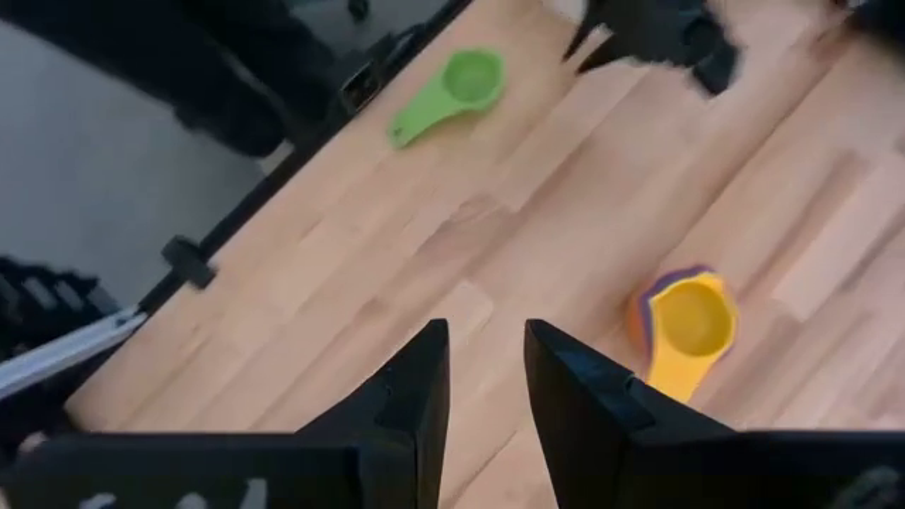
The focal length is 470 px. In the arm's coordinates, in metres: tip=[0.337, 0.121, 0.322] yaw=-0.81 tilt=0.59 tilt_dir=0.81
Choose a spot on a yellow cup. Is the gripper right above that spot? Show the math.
Yellow cup: pixel (689, 324)
Spot straight below the gripper: (471, 357)
Error right in the picture ~ 0.181 m
Error up in the picture ~ 0.026 m
Picture right, in the arm's axes = (cos(yaw), sin(yaw)) = (cos(-0.81), sin(-0.81)) = (0.689, -0.724)
Picture up, in the arm's axes = (-sin(yaw), cos(yaw)) = (0.724, 0.689)
Move = error right * picture right + error up * picture up = 0.181 * (0.689, -0.724) + 0.026 * (0.724, 0.689) = (0.144, -0.113) m
Goal = tip + move = (0.337, 0.121) + (0.144, -0.113) = (0.481, 0.008) m
Distance to move = sqrt(0.144**2 + (-0.113)**2) = 0.183 m
Lined up (within 0.02 m)? 0.183 >= 0.02, so no
